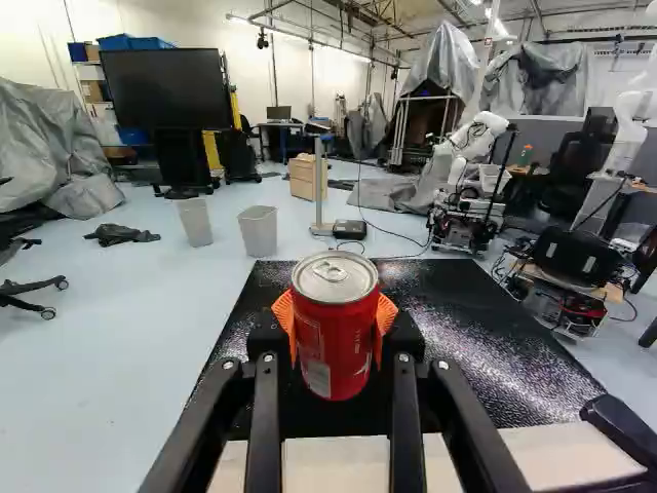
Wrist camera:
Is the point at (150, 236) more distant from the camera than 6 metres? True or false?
False
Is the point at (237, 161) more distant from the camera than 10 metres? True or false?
False
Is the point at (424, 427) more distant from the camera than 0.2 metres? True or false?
True
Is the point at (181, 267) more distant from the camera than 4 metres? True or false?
False
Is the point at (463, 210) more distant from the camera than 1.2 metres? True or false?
True
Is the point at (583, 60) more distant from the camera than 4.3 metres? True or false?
False
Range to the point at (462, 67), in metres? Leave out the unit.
3.91
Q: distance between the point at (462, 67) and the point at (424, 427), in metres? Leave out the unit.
5.26
